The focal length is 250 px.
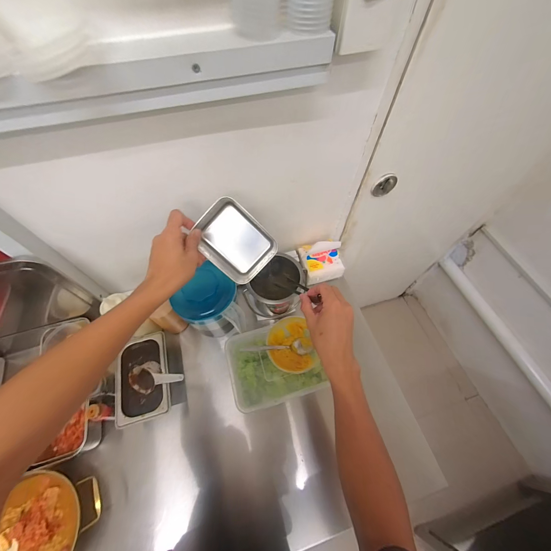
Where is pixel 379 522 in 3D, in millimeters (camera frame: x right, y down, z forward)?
(130, 307, 315)

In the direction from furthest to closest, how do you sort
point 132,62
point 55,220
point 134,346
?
point 134,346 > point 55,220 > point 132,62

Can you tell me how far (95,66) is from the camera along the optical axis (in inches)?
9.63

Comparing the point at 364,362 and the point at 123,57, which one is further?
the point at 364,362

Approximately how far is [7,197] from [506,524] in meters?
2.103

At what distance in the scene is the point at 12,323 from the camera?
0.643 metres

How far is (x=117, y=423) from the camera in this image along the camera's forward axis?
0.485 meters

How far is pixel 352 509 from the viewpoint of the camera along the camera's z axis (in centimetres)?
34.0

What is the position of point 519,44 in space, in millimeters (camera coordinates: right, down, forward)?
(785, -745, 817)

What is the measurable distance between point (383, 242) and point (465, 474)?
4.369 ft

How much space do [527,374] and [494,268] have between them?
1.444 ft

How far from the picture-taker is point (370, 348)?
1653mm

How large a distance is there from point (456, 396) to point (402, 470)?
500 millimetres

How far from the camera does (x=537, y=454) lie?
1.096m

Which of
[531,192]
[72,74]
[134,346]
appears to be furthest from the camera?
[531,192]

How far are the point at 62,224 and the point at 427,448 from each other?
5.875ft

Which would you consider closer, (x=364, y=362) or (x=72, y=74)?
(x=72, y=74)

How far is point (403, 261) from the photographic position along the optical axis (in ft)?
4.313

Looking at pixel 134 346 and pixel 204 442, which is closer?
pixel 134 346

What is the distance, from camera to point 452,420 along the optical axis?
55.55 inches

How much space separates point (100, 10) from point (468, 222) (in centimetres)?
130.2

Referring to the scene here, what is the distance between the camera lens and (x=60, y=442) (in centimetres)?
51.3

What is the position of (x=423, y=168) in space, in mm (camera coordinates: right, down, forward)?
(695, -503, 1196)
